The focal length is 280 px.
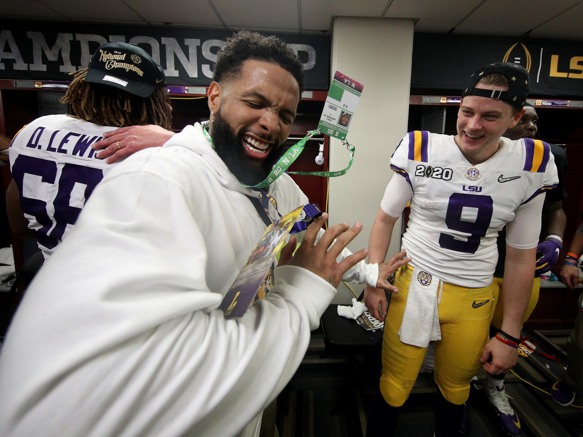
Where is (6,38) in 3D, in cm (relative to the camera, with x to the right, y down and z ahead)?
(-250, -158, 240)

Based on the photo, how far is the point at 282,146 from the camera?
2.92 feet

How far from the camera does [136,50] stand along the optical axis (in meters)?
0.99

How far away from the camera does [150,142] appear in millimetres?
807

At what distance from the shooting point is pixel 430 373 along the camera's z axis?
2.22 meters

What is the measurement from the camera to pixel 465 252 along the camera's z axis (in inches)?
49.8

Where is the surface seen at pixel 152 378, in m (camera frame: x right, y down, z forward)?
(-0.17, 0.20, 0.34)

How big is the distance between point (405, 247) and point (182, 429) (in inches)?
50.1

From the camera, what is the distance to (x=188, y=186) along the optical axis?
51 centimetres

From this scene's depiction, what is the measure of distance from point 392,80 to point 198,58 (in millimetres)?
1795

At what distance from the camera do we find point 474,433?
1752 millimetres

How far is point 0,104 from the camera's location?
7.80 feet

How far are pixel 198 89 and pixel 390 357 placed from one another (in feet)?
8.46

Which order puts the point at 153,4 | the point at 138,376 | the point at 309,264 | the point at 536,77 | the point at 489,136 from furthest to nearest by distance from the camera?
the point at 536,77, the point at 153,4, the point at 489,136, the point at 309,264, the point at 138,376

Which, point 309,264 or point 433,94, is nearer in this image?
point 309,264

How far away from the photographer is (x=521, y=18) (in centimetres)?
242

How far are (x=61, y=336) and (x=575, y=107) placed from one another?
13.1 feet

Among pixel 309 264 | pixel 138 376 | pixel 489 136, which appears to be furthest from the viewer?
pixel 489 136

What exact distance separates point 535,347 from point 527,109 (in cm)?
206

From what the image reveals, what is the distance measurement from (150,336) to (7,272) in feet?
11.5

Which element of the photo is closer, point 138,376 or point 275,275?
point 138,376

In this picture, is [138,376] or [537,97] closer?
[138,376]

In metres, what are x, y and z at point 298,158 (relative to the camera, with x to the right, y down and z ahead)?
(0.08, -0.70, 3.27)
